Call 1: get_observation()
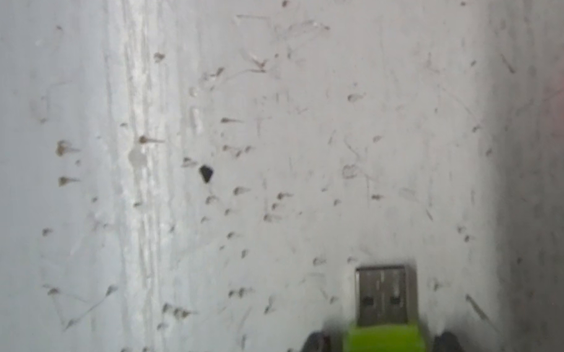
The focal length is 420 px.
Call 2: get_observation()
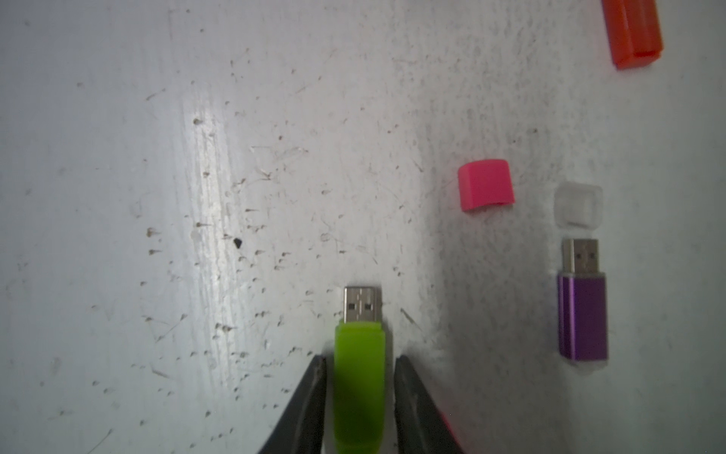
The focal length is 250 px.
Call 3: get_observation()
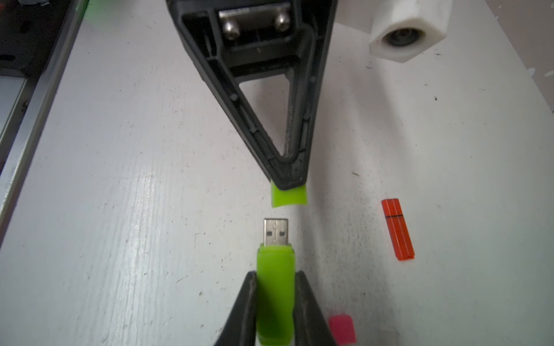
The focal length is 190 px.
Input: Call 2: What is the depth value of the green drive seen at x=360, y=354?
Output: about 3.5 in
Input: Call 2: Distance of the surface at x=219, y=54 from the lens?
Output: about 3.9 in
